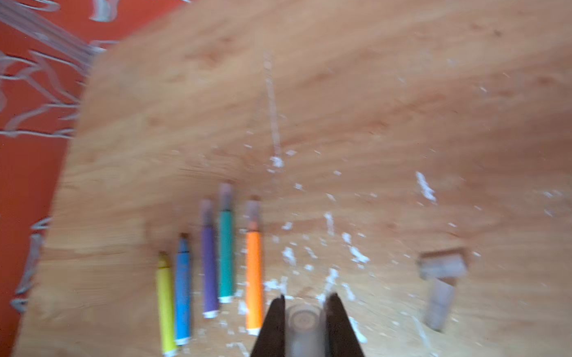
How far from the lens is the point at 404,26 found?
0.301m

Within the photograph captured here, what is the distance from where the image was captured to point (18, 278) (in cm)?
61.4

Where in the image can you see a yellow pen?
(165, 303)

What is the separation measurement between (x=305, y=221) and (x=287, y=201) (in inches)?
1.29

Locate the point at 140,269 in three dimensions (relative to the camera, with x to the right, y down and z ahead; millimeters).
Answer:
(-215, 124, 439)

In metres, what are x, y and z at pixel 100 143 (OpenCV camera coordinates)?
(-0.381, -0.071, 0.596)

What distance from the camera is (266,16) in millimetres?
426

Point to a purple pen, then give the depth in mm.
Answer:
(210, 269), 358 mm

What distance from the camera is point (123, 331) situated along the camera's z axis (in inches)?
16.78

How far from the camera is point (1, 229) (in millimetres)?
597

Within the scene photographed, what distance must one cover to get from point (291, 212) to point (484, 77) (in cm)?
24.0

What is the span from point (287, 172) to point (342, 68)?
0.141m

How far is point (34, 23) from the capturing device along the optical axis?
647 mm

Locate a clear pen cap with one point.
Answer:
(303, 344)

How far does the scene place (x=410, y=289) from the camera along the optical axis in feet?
0.806

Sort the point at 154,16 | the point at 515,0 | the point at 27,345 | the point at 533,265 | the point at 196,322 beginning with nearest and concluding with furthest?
the point at 533,265 < the point at 515,0 < the point at 196,322 < the point at 27,345 < the point at 154,16

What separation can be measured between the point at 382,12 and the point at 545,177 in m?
0.242

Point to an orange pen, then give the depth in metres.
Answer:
[254, 278], 0.320 metres

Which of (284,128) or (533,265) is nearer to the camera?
(533,265)

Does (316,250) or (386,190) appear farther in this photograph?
(316,250)

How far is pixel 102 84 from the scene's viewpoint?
66.2 centimetres
